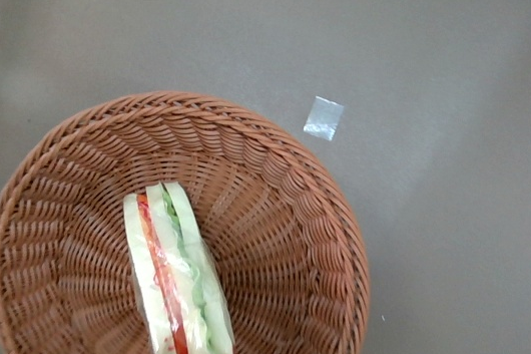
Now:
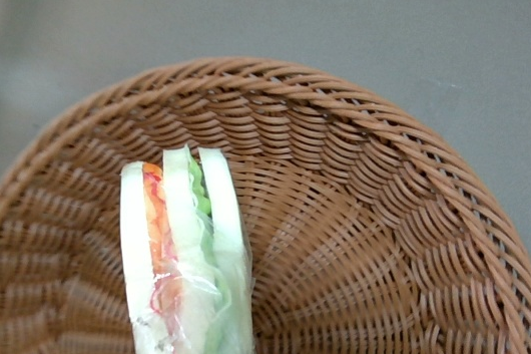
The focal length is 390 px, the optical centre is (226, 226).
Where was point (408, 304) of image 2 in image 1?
[299, 255]
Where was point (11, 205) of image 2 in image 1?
[23, 189]
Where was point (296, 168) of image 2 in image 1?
[227, 162]
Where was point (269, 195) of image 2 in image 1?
[207, 181]
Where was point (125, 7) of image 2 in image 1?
[98, 27]
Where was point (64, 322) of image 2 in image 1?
[62, 269]
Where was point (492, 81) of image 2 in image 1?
[363, 102]
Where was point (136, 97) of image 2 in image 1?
[113, 117]
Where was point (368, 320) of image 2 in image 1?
[272, 266]
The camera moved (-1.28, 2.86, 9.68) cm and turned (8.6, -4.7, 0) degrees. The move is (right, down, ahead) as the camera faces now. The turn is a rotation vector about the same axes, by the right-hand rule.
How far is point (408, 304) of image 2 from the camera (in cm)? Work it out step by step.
Same point in image 1: (299, 255)
Lens distortion: small
Without the rotation = (299, 255) rotated by (-8.6, 4.7, 0) degrees = (335, 316)
Disparity in x = 335 - 408 = -73 px
Pixels from centre = 335 - 226 = 109 px
Depth = (focal length * move right - pixels from centre * move ahead) / disparity = (390 * (-1.28) - 109 * 9.68) / (-73) = (-499.2 - 1055.12) / (-73) = -1554.32 / (-73) = 21.3 cm
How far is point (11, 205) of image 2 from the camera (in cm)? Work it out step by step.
Same point in image 1: (23, 189)
Lens distortion: small
Without the rotation = (23, 189) rotated by (-8.6, 4.7, 0) degrees = (63, 248)
Disparity in x = 63 - 11 = 52 px
Pixels from centre = 63 - 226 = -163 px
Depth = (focal length * move right - pixels from centre * move ahead) / disparity = (390 * (-1.28) - (-163) * 9.68) / 52 = (-499.2 - (-1577.84)) / 52 = 1078.64 / 52 = 20.7 cm
